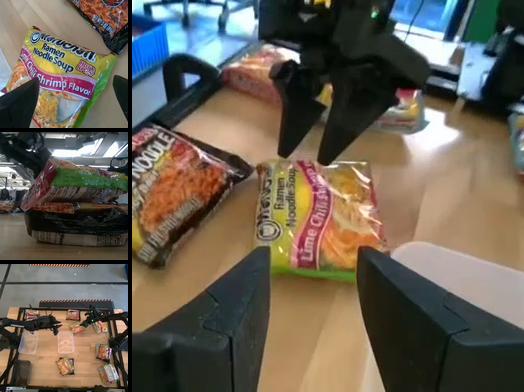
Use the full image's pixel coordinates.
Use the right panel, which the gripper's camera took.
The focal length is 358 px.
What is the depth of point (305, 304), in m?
0.27
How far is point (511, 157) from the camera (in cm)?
43.1
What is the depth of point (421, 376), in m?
0.07
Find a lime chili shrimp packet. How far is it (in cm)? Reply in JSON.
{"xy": [317, 217], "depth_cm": 29.0}
